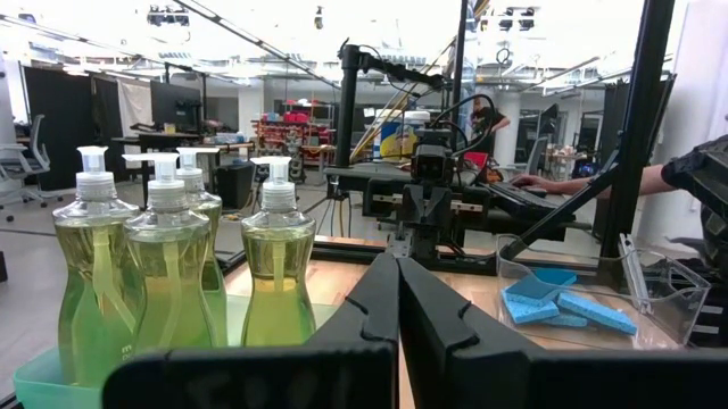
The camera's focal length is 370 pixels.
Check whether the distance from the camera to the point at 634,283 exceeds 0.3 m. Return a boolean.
True
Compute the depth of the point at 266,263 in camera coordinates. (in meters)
0.31 m
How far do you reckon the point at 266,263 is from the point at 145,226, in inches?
4 in
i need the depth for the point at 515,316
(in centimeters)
54 cm
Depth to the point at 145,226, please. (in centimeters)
30 cm
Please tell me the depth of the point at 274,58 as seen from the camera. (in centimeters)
481 cm
